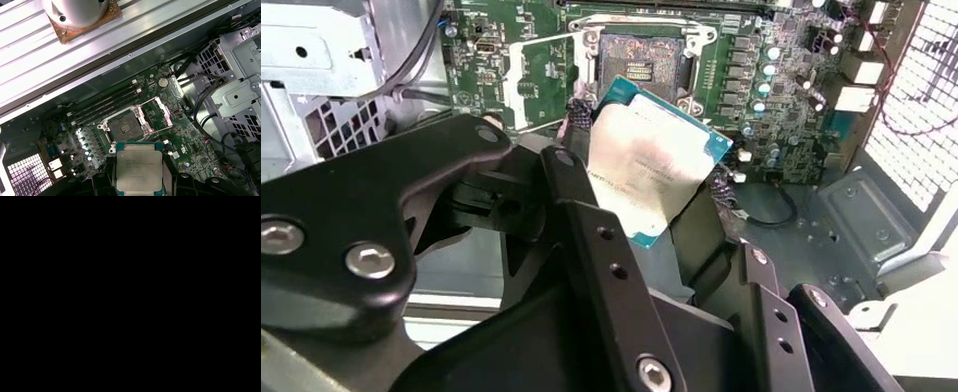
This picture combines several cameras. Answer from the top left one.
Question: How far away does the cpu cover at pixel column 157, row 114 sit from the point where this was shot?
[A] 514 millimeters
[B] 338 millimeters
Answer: [B]

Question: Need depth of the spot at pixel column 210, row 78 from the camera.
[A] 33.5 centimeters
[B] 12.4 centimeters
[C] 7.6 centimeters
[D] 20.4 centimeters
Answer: [A]

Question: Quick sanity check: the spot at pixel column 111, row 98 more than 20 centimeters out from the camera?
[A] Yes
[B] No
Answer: [A]

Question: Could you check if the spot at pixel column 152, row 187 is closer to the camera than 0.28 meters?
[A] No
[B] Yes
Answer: [B]

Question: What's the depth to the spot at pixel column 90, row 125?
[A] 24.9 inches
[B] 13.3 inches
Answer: [B]

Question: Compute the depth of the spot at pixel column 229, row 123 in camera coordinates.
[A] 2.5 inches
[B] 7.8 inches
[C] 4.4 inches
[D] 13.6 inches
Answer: [D]

